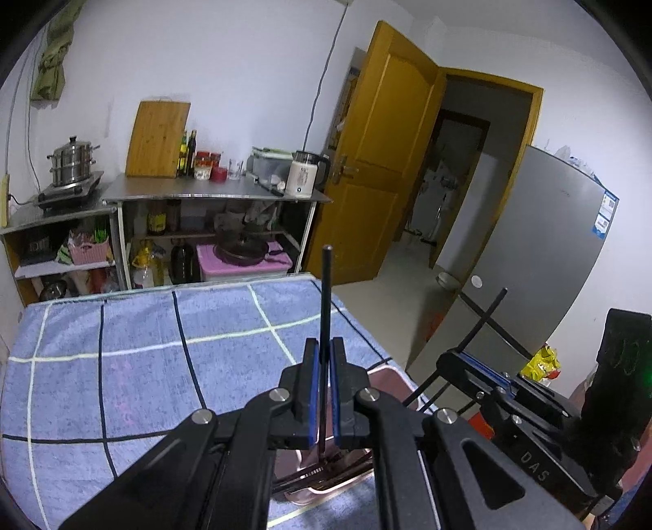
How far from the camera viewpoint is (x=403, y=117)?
137.1 cm

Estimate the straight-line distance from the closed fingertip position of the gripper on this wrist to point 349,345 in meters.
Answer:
0.36

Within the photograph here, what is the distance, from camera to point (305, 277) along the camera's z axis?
63.9cm

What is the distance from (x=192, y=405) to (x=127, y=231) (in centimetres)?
122.6

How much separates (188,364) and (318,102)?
1.69 metres

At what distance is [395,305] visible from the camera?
78.29 inches

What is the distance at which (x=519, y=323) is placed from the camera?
2.655 ft

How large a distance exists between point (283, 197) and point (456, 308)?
99.6 cm

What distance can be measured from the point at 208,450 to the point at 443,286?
287.4cm

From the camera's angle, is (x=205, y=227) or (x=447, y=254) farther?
(x=447, y=254)

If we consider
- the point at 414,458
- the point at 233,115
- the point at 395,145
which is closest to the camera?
the point at 414,458

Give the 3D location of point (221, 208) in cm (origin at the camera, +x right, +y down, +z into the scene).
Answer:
(-61.3, -43.3, 139.3)

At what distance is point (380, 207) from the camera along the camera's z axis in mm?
1773

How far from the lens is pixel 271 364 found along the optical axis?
0.40 metres

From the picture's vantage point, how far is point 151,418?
0.24 m

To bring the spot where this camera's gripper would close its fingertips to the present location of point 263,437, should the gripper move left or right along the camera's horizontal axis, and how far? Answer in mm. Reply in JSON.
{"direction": "left", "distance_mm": 17}

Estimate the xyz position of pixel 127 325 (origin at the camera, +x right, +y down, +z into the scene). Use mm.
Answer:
(-351, 83, 348)

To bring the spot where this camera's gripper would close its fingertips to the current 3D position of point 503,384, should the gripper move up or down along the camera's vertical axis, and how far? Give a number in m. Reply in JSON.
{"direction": "down", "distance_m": 0.033}

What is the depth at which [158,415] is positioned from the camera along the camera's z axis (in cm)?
25.2

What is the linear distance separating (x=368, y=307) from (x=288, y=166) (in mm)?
1143

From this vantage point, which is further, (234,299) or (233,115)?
(233,115)

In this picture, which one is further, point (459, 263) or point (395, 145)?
point (459, 263)

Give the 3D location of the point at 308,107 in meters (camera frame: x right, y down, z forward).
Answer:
(-0.092, -1.139, 1.368)

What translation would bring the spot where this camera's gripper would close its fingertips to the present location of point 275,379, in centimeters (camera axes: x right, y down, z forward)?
(-7.4, 12.3, 24.2)

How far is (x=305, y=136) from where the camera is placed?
149.5 cm

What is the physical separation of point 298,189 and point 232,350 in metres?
1.02

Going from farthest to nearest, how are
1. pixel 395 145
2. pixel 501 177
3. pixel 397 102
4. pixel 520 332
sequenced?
pixel 501 177
pixel 395 145
pixel 397 102
pixel 520 332
